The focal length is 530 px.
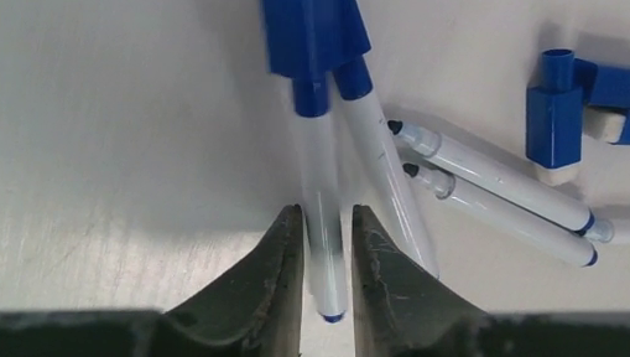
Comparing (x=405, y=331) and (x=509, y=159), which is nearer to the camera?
(x=405, y=331)

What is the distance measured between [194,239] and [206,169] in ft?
0.069

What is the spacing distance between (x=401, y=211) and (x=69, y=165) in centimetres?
9.1

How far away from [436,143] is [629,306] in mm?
128

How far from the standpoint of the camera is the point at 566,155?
161 millimetres

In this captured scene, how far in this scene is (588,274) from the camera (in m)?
0.200

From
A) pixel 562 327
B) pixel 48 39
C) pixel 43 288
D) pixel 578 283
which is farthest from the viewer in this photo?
pixel 578 283

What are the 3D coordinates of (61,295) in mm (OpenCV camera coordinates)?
(-68, 31, 145)

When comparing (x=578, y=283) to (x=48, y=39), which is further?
(x=578, y=283)

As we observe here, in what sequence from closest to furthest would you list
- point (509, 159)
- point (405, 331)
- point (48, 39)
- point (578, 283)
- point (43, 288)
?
point (405, 331) < point (48, 39) < point (43, 288) < point (509, 159) < point (578, 283)

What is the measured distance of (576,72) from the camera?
0.514 ft

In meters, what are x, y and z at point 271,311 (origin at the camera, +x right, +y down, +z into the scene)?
(-0.006, 0.019, 0.078)

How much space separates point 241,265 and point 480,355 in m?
0.070

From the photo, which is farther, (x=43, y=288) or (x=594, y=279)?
(x=594, y=279)

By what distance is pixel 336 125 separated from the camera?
0.147 metres

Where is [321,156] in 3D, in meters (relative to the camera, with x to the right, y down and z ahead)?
(0.002, -0.006, 0.143)

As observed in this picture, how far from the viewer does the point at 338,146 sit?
15.0cm

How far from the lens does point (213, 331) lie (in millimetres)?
70

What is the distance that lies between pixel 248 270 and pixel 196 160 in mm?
52

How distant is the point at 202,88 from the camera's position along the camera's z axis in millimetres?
134

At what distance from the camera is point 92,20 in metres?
0.122

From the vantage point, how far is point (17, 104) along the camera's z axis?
124 millimetres
